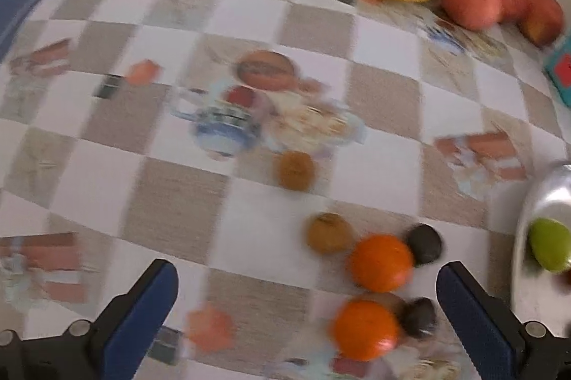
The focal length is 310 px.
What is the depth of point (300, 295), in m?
0.18
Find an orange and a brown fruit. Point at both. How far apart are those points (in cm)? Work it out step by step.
Orange: pixel (365, 329), depth ≈ 15.2 cm
Brown fruit: pixel (328, 233), depth ≈ 17.8 cm
Gap across the image ≈ 5.4 cm
Depth gap = 17.8 - 15.2 = 2.6 cm
Straight-line distance = sqrt(gap across the image^2 + depth gap^2) = sqrt(5.4^2 + 2.6^2) = 6.0 cm
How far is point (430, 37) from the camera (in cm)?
28.3
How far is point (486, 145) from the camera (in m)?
0.24
